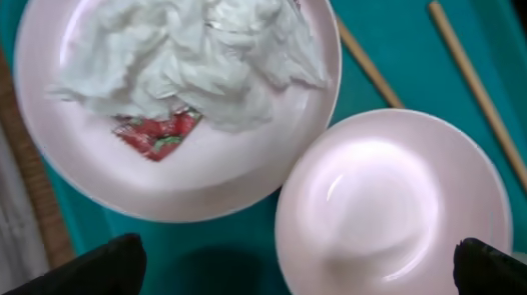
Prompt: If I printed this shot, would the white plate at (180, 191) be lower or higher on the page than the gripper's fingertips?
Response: higher

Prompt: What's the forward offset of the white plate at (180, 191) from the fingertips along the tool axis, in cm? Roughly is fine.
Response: ~9 cm

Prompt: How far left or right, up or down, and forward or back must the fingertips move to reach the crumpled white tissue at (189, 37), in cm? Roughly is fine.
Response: left by 5 cm, up by 5 cm and forward by 9 cm

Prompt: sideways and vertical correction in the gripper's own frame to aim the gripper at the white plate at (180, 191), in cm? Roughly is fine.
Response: left by 7 cm and down by 5 cm

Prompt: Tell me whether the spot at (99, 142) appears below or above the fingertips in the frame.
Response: above

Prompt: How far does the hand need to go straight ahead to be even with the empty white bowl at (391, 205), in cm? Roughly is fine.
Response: ~9 cm

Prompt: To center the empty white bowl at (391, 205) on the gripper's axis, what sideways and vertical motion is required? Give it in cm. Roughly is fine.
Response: right by 6 cm and down by 5 cm

